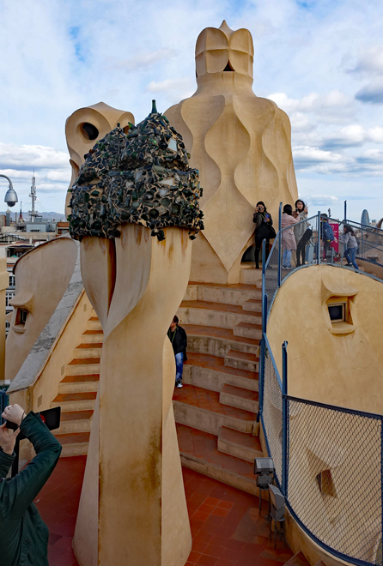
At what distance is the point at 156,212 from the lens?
3633mm

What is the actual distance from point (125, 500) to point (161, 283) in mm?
2035

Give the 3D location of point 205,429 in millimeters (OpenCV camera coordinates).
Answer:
(229, 2368, 6709)

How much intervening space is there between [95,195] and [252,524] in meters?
4.11

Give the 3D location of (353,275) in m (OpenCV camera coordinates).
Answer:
(3.57, -0.16, 9.14)

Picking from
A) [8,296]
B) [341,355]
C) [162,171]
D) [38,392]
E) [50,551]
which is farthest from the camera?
[8,296]

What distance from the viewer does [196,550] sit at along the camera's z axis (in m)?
4.42

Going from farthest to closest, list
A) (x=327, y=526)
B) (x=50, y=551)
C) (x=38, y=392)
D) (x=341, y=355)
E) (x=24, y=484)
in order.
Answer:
(x=341, y=355) > (x=38, y=392) > (x=327, y=526) > (x=50, y=551) > (x=24, y=484)

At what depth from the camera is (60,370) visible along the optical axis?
732cm

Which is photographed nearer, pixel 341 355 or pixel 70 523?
pixel 70 523

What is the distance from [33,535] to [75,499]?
11.2 feet

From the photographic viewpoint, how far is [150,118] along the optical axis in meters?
3.81

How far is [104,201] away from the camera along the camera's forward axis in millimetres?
3896

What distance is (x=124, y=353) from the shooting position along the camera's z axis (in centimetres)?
387

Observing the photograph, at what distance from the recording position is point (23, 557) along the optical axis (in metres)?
2.16

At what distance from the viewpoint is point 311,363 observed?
7.73 meters

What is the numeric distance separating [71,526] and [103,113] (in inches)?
429

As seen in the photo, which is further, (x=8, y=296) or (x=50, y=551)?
(x=8, y=296)

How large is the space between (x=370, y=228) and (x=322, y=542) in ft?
24.9

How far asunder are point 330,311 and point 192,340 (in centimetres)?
296

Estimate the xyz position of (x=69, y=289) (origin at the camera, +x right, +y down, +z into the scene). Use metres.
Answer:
(-2.46, 0.13, 8.45)

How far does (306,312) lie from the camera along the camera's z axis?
7973mm

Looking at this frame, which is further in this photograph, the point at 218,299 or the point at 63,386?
the point at 218,299
